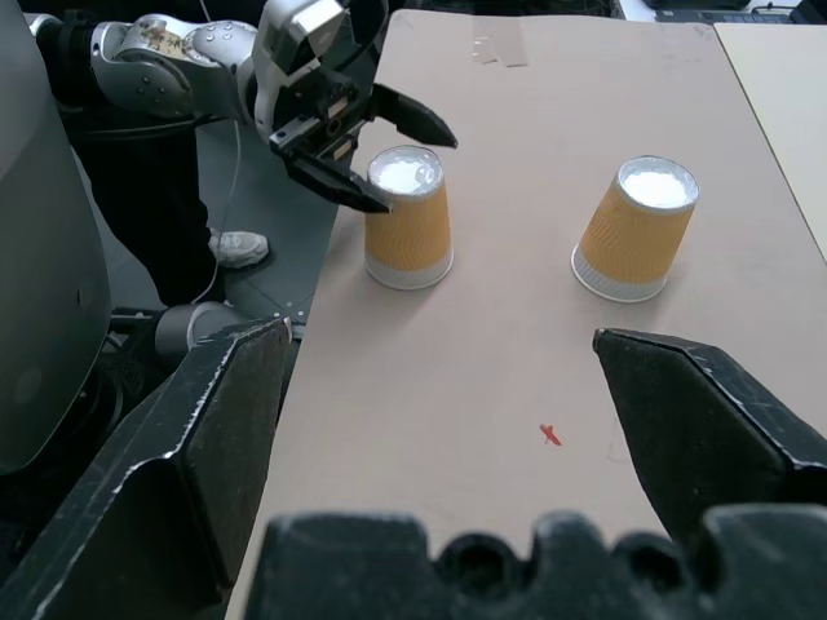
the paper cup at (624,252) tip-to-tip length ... 4.0 inches
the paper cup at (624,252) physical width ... 2.4 inches
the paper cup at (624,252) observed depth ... 13.7 inches
